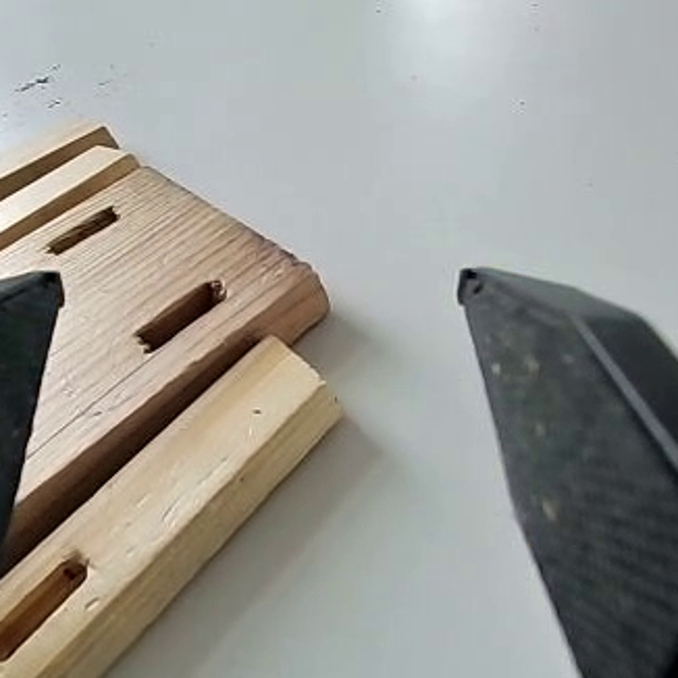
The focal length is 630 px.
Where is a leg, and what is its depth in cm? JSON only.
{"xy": [175, 491], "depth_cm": 18.3}
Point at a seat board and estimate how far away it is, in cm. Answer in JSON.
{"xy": [157, 263], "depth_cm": 26.2}
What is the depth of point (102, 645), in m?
0.163
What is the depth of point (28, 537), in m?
0.188
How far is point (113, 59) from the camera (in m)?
0.502
